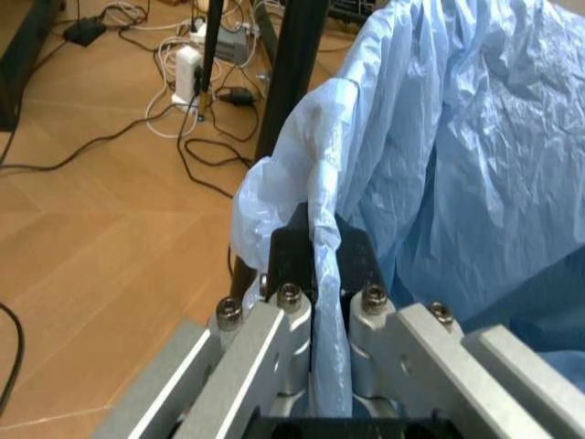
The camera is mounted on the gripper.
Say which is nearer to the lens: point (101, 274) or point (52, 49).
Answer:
point (101, 274)
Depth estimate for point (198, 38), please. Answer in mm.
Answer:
1459 mm
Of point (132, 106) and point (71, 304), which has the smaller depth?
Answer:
point (71, 304)
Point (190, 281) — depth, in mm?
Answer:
756 mm
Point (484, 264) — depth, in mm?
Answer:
178 mm
